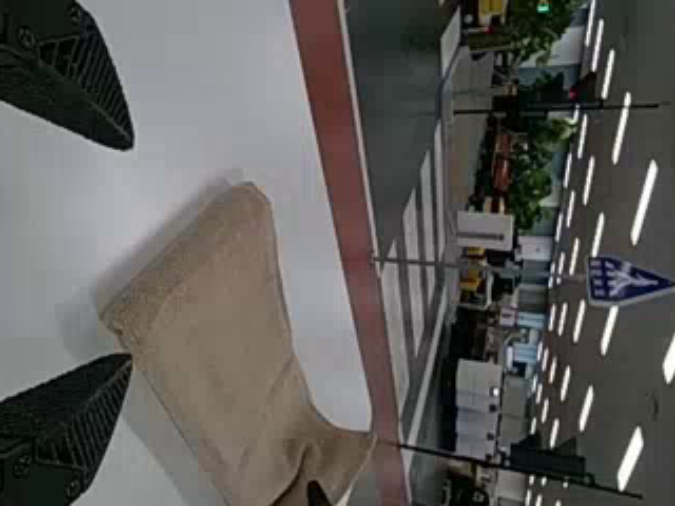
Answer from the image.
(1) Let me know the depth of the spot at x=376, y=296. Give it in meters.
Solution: 3.934m
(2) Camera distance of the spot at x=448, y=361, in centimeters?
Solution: 848.0cm
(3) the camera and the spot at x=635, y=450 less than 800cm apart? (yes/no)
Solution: yes
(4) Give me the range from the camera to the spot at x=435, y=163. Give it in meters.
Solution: 6.088m
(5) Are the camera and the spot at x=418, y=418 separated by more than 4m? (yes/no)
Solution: yes
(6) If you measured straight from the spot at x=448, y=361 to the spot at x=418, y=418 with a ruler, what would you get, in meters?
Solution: 2.448m
